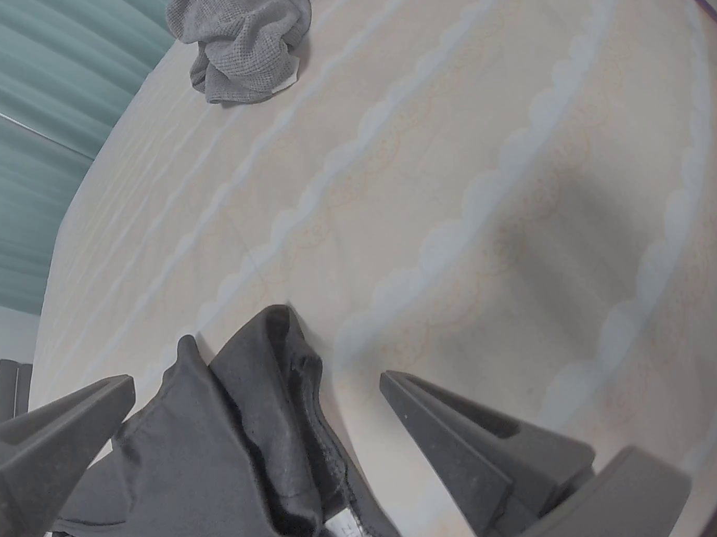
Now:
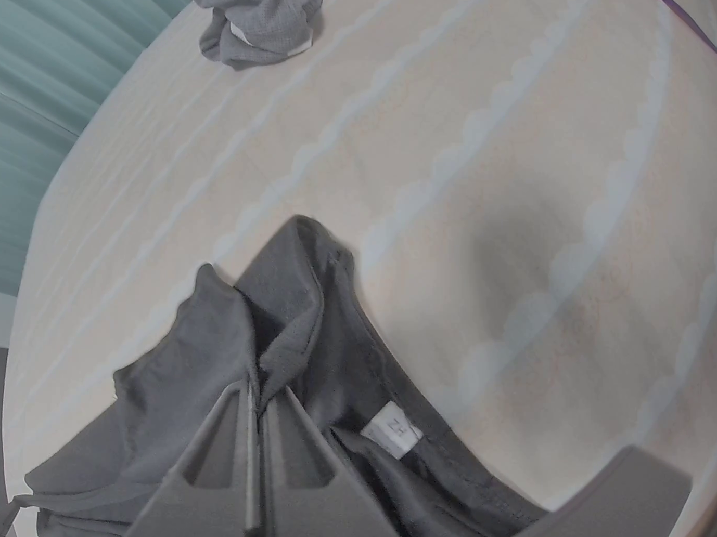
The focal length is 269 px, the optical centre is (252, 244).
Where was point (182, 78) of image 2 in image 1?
[177, 112]
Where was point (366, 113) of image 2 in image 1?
[350, 172]
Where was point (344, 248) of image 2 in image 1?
[313, 350]
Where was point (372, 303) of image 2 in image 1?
[340, 408]
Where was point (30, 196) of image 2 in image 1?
[51, 219]
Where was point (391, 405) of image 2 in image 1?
[346, 512]
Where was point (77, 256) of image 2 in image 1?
[87, 293]
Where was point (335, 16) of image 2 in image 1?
[323, 41]
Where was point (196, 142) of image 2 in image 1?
[186, 191]
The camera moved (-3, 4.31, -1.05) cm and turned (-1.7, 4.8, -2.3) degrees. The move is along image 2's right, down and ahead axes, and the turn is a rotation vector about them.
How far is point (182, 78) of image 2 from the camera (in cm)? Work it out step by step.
Same point in image 1: (177, 112)
Lens distortion: too large to triangulate
Depth by eye ≈ 40.1 cm
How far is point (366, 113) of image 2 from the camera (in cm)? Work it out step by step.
Same point in image 1: (350, 172)
Lens distortion: too large to triangulate
Depth by eye ≈ 15.7 cm
